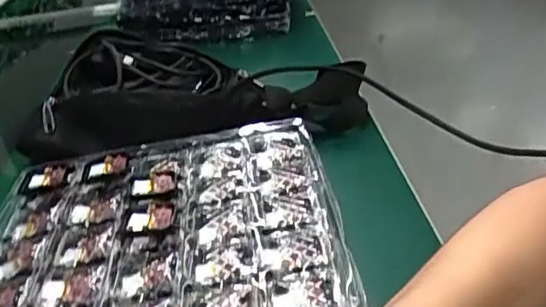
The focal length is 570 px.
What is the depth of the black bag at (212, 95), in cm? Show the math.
Endpoints: (17, 140), (367, 104)
Actual span ≈ 39.2 cm
Apparent span = √((367 - 17)² + (140 - 104)²) = 352 px
Distance from the camera = focal length · actual span / apparent span = 570 · 39.2 / 352 = 63.5 cm
